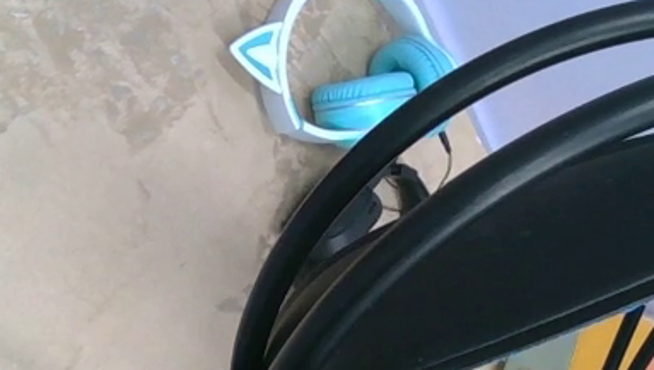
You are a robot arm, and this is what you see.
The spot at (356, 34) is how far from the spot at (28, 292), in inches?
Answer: It's about 13.8 inches.
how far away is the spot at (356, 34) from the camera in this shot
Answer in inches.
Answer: 26.0 inches, roughly.
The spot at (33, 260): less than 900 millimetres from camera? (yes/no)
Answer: yes
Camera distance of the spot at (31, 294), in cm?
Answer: Close to 48.0 centimetres.
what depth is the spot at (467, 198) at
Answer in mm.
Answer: I'd estimate 109 millimetres.
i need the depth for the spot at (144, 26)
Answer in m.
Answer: The depth is 0.515 metres.
